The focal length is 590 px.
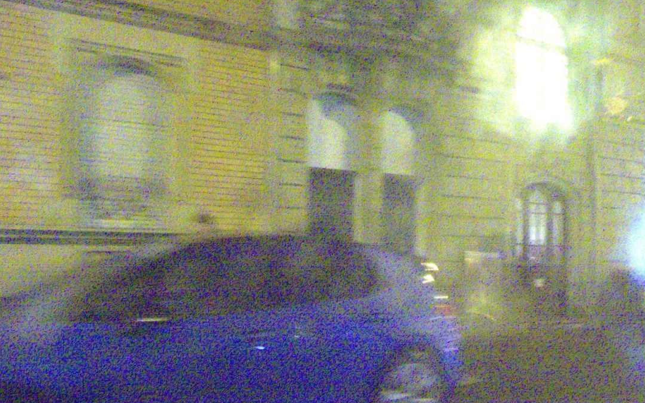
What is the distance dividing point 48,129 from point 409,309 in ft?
15.7

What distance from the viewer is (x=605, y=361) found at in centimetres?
753

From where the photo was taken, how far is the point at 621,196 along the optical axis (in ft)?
37.8

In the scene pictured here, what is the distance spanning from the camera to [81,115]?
7.31m

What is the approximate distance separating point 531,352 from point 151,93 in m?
6.02

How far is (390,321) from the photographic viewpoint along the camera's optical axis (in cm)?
437

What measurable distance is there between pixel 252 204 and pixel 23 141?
107 inches

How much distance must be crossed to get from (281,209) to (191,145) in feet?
4.70

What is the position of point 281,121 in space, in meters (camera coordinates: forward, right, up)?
(8.21, -0.56, 1.04)

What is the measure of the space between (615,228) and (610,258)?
0.59 meters

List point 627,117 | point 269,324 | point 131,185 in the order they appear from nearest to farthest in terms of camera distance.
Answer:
point 269,324 → point 131,185 → point 627,117

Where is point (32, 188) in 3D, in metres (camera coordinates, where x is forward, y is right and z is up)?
(6.85, -3.24, 0.13)

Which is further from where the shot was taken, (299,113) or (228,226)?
(299,113)

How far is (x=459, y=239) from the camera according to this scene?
9.60 metres

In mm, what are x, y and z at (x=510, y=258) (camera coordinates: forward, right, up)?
(10261, 3349, -973)

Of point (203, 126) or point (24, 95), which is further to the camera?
point (203, 126)

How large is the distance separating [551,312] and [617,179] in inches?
119

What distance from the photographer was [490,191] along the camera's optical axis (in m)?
9.94

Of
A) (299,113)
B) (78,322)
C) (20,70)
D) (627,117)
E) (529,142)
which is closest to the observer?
(78,322)

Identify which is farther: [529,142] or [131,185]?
[529,142]

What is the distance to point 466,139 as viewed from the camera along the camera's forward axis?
32.0 ft

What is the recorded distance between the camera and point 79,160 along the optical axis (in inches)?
287

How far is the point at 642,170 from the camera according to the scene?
9314 millimetres
